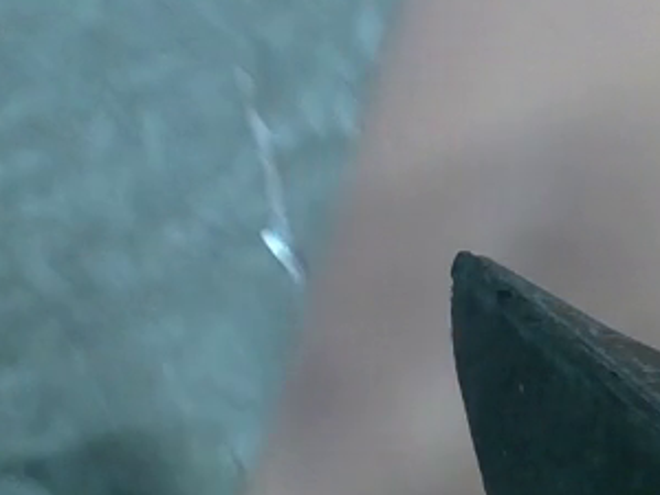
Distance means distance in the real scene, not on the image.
Between the spot at pixel (366, 73) and the spot at pixel (515, 370), the distance is 34 cm.
Seen from the camera, the spot at pixel (383, 458) lies at a depth of 22 cm.
The spot at pixel (243, 315) sits 45 cm from the camera.
The direct distance between the spot at pixel (141, 487) and the spot at pixel (243, 315) works out to 9 cm.
The picture puts the spot at pixel (141, 487) at a depth of 45 cm.
In terms of distance to the camera, between the spot at pixel (515, 370) and the spot at pixel (366, 73) the larger belongs to the spot at pixel (366, 73).
